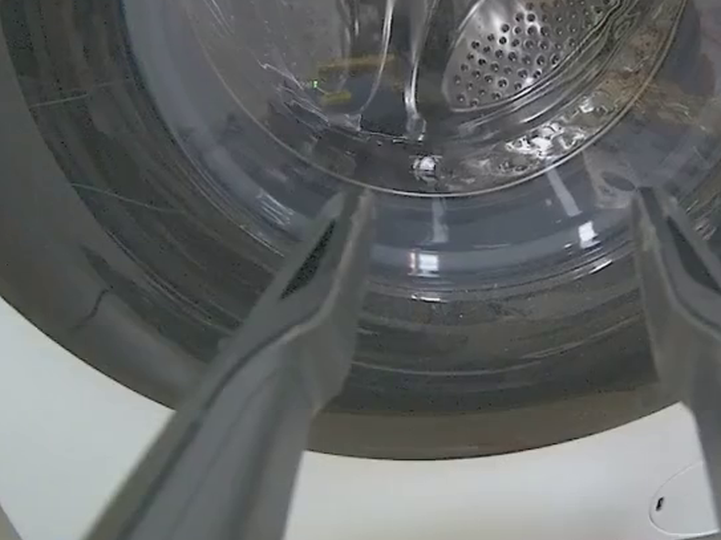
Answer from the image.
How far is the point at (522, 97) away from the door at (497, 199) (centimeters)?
Around 6.2 centimeters
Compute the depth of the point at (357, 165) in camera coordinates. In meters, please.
Around 0.357 meters
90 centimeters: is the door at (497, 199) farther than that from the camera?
No
